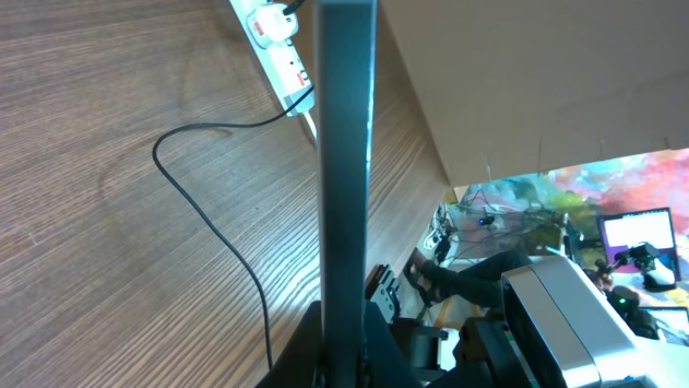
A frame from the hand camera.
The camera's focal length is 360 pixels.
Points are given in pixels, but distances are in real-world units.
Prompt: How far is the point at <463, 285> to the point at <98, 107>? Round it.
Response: Around 1.61 m.

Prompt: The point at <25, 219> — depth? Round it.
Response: Around 0.30 m.

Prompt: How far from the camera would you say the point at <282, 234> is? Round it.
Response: Around 0.50 m.

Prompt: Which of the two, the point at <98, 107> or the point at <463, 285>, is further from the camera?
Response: The point at <463, 285>.

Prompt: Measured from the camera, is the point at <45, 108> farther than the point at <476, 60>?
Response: No.

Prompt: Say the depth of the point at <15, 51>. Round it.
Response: Around 0.31 m.

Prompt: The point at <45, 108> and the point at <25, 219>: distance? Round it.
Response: Around 0.10 m.

